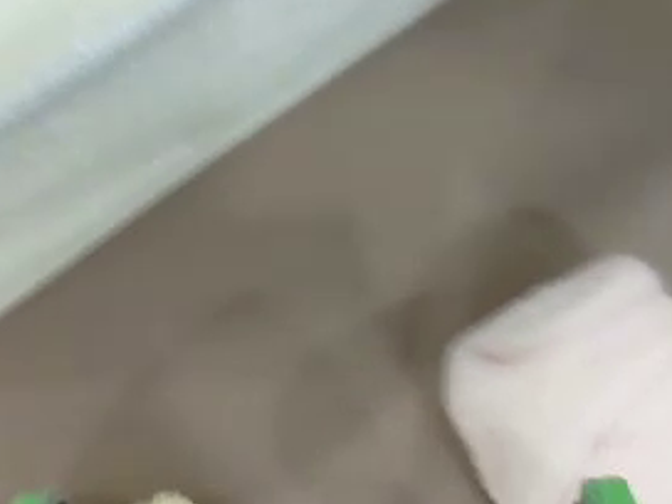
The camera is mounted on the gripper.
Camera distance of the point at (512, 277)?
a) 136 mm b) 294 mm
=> b
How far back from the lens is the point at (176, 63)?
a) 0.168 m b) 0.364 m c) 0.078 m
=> a
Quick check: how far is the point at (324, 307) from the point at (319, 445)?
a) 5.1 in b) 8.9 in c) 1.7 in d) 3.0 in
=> c
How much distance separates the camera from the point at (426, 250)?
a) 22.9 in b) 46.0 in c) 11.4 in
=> c
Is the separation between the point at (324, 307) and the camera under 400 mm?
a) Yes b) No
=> a
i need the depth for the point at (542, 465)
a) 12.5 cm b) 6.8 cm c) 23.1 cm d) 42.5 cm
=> c
